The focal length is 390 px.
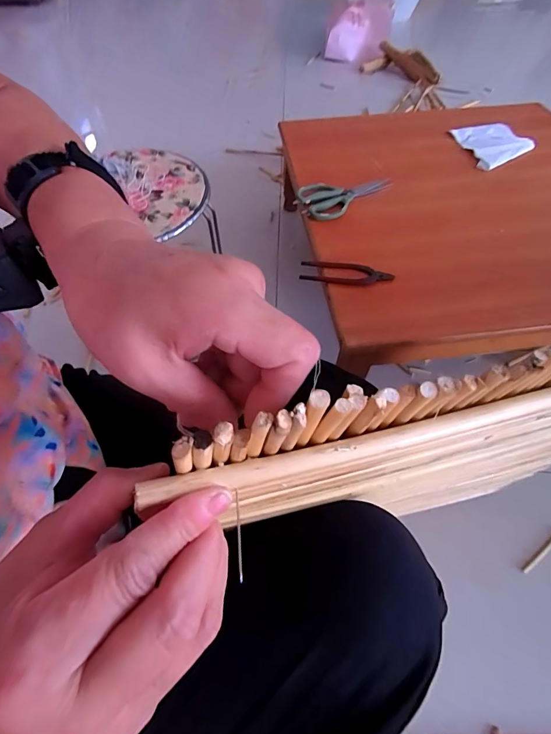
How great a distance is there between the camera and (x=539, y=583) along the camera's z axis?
0.632 metres

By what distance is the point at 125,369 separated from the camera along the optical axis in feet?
0.505

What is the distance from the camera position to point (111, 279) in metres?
0.149

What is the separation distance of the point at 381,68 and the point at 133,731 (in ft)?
7.193

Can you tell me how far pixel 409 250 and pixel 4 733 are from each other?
709 millimetres

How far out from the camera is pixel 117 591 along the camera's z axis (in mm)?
134

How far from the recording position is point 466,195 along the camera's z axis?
75.7 cm

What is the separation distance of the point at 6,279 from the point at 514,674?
749 mm

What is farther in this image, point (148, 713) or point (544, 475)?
point (544, 475)

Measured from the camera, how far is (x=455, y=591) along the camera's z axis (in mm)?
636

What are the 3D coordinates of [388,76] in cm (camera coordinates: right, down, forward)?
(50.6, -133.2, 164.3)

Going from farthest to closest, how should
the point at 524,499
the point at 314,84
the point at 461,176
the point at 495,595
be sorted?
the point at 314,84 > the point at 461,176 > the point at 524,499 > the point at 495,595

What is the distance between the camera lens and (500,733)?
54.2cm

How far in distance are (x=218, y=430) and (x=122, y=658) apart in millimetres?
74

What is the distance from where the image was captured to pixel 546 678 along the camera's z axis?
575 millimetres

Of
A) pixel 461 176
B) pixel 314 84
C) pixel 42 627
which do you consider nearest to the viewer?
pixel 42 627

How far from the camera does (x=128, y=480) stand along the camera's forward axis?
0.169 m

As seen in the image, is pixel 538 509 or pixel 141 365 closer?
pixel 141 365

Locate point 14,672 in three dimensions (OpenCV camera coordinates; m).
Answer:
(-0.077, 0.088, 0.120)

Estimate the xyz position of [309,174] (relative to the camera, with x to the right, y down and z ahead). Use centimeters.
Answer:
(7.3, -43.5, 81.8)

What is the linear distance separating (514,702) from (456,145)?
3.272 ft

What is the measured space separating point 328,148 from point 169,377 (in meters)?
0.898

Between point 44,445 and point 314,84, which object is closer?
point 44,445
